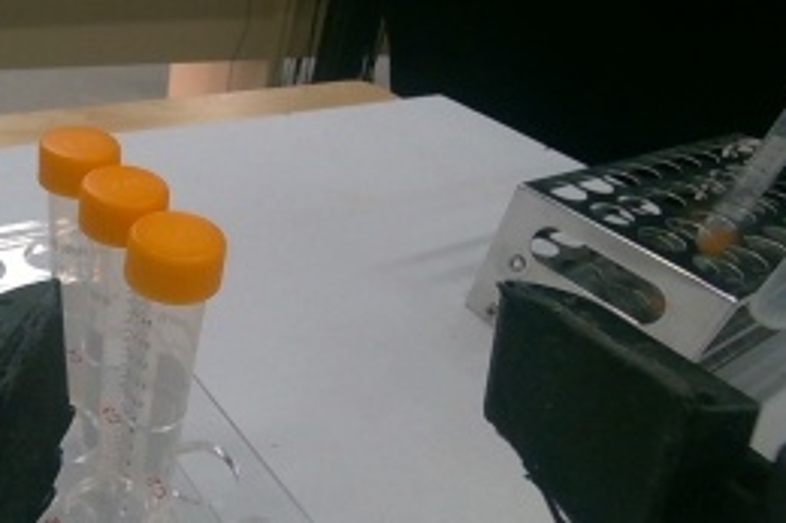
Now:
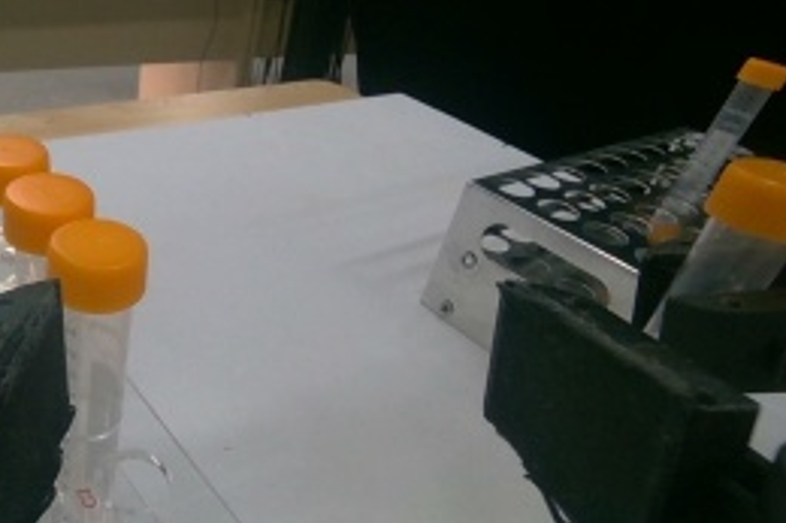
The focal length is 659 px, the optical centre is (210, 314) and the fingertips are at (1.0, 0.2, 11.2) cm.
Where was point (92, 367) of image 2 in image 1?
[159, 359]
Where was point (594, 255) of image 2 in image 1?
[650, 261]
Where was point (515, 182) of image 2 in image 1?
[567, 185]
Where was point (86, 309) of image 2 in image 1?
[165, 300]
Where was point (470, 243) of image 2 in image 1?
[519, 246]
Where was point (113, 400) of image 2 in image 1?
[179, 392]
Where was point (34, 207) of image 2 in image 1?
[111, 198]
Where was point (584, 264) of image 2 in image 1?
[640, 270]
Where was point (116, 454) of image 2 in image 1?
[179, 446]
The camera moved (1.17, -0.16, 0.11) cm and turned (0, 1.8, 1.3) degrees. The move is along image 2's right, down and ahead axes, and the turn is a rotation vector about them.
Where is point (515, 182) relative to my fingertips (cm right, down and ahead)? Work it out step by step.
In image 1: (567, 185)
Lens distortion: small
With the camera's turn undone = (567, 185) rotated by (0, -1.8, -1.3) degrees = (538, 179)
Parallax in x = 538 − 515 = 23 px
Pixels from centre = 538 − 210 = 328 px
Depth = (focal length × move right − pixels from centre × move ahead) / parallax = (659 × 1.17 − 328 × 0.11) / 23 = (771.03 − 36.08) / 23 = 734.95 / 23 = 32.0 cm
Right of the camera = (x − centre x) × depth / focal length = (515 − 210) × 32.0 / 659 = 14.8 cm
Down from the camera = (y − centre y) × depth / focal length = (182 − 314) × 32.0 / 659 = -6.4 cm
From the fingertips = (right, down, depth) − fingertips = (14.8, -6.4, 32.0) − (1.0, 0.2, 11.2) = (13.8, -6.6, 20.8) cm
Between the fingers? no
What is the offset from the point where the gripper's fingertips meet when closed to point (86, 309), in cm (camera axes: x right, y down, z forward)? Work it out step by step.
In image 1: (165, 300)
Lens distortion: small
With the camera's turn undone = (165, 300) rotated by (0, -1.8, -1.3) degrees = (144, 301)
Parallax in x = 144 − 86 = 58 px
Pixels from centre = 144 − 210 = -66 px
Depth = (focal length × move right − pixels from centre × move ahead) / parallax = (659 × 1.17 − (-66) × 0.11) / 58 = (771.03 − (-7.26)) / 58 = 778.29 / 58 = 13.4 cm
Right of the camera = (x − centre x) × depth / focal length = (86 − 210) × 13.4 / 659 = -2.5 cm
Down from the camera = (y − centre y) × depth / focal length = (309 − 314) × 13.4 / 659 = -0.1 cm
From the fingertips = (right, down, depth) − fingertips = (-2.5, -0.1, 13.4) − (1.0, 0.2, 11.2) = (-3.5, -0.3, 2.2) cm
Between the fingers? no
